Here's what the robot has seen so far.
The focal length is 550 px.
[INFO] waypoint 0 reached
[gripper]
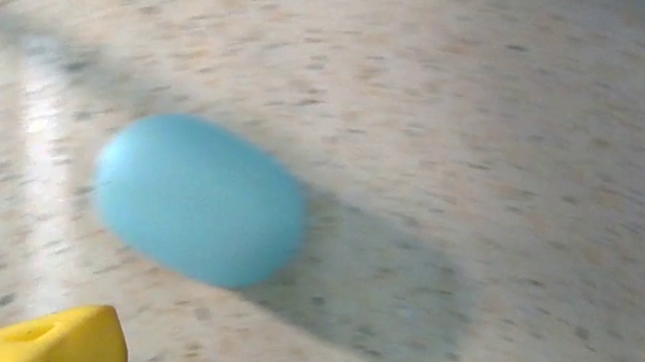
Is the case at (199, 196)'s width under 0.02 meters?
No.
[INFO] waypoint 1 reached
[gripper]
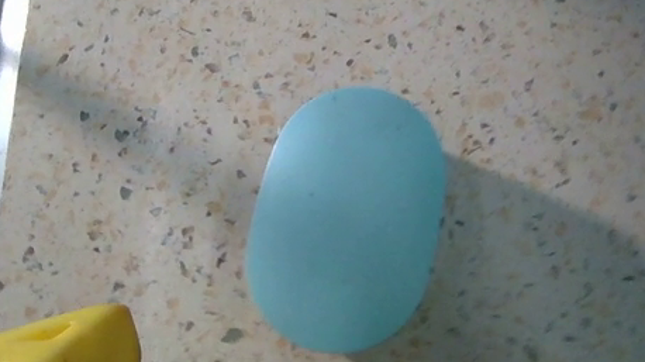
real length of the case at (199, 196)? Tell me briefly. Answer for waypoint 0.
Tip to tip, the case at (199, 196) measures about 0.059 meters.
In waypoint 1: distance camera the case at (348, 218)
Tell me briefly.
The case at (348, 218) sits 0.115 meters from the camera.
